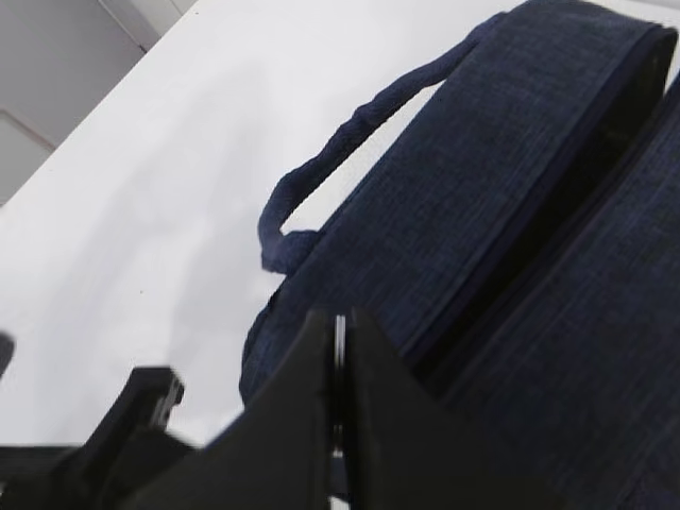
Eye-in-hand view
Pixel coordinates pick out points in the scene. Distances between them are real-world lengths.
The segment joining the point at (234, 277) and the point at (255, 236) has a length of 4.0 centimetres.
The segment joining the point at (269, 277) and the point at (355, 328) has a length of 32.4 centimetres.
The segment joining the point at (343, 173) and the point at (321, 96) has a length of 9.8 centimetres.
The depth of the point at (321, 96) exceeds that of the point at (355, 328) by 38.8 centimetres.
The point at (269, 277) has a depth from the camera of 42.2 centimetres.
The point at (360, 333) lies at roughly 10.2 centimetres from the camera.
